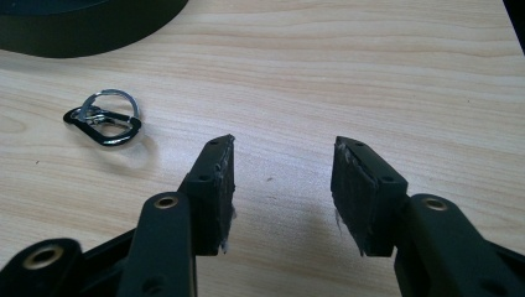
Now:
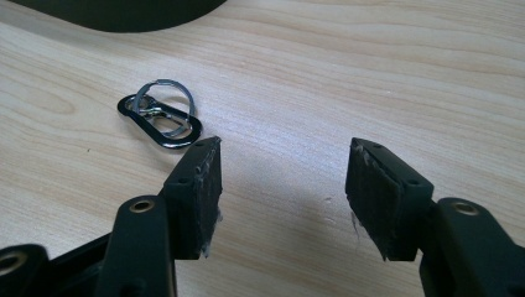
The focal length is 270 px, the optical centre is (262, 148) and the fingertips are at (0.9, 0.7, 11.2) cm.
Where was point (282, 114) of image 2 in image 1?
[223, 109]
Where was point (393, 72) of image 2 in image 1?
[327, 61]
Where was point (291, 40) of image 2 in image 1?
[231, 45]
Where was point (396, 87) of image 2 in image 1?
[331, 73]
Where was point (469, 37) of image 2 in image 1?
[396, 24]
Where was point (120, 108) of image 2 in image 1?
[66, 118]
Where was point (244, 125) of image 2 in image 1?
[187, 123]
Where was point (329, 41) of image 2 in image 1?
[266, 42]
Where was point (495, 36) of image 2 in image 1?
[420, 21]
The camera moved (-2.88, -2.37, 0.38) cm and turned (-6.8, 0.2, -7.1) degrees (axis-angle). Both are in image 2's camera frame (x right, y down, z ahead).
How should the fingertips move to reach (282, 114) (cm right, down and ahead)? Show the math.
Match in image 1: (223, 109)
Lens distortion: small
Without the rotation = (223, 109) rotated by (6.8, -0.2, 7.1) degrees = (228, 71)
Shift in x = 228 - 282 = -54 px
Pixels from centre = 228 - 262 = -34 px
Depth = (focal length × move right - pixels from centre × move ahead) / shift = (270 × (-2.88) - (-34) × 0.38) / (-54) = (-777.6 - (-12.92)) / (-54) = -764.68 / (-54) = 14.2 cm
Right of the camera = (x - centre x) × depth / focal length = (282 - 262) × 14.2 / 270 = 1.1 cm
Down from the camera = (y - centre y) × depth / focal length = (114 - 148) × 14.2 / 270 = -1.8 cm
Offset = (right, down, depth) - fingertips = (1.1, -1.8, 14.2) - (0.9, 0.7, 11.2) = (0.2, -2.5, 3.0) cm
Would the fingertips close on that exact spot? no
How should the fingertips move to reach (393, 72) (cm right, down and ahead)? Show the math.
Match in image 1: (327, 61)
Lens distortion: small
Without the rotation = (327, 61) rotated by (6.8, -0.2, 7.1) degrees = (342, 33)
Shift in x = 342 - 393 = -51 px
Pixels from centre = 342 - 262 = 80 px
Depth = (focal length × move right - pixels from centre × move ahead) / shift = (270 × (-2.88) - 80 × 0.38) / (-51) = (-777.6 - 30.4) / (-51) = -808 / (-51) = 15.8 cm
Right of the camera = (x - centre x) × depth / focal length = (393 - 262) × 15.8 / 270 = 7.7 cm
Down from the camera = (y - centre y) × depth / focal length = (72 - 148) × 15.8 / 270 = -4.4 cm
Offset = (right, down, depth) - fingertips = (7.7, -4.4, 15.8) - (0.9, 0.7, 11.2) = (6.8, -5.1, 4.6) cm
Would the fingertips close on that exact spot? no
